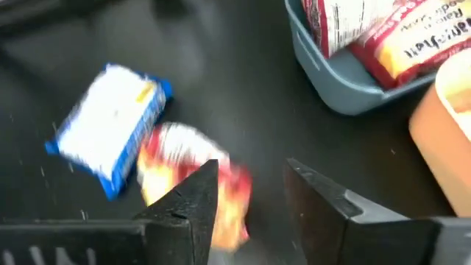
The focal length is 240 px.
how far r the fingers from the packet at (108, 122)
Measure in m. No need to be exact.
0.24 m
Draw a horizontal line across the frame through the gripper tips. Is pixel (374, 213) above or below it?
below
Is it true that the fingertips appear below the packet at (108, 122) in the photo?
yes
